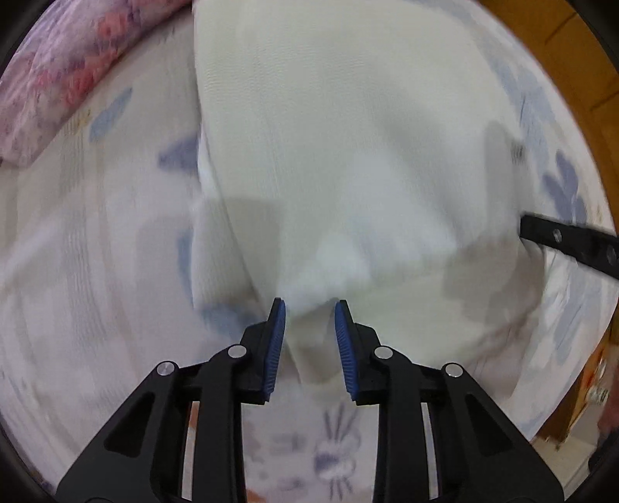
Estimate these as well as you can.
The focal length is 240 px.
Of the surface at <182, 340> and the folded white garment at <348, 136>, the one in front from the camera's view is the folded white garment at <348, 136>.
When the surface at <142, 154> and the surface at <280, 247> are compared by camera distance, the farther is the surface at <142, 154>.
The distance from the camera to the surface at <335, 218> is 4.7 inches.
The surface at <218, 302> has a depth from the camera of 4.9 inches.
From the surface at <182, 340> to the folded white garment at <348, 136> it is 6.5 inches.
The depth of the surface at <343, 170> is 4.6 inches.
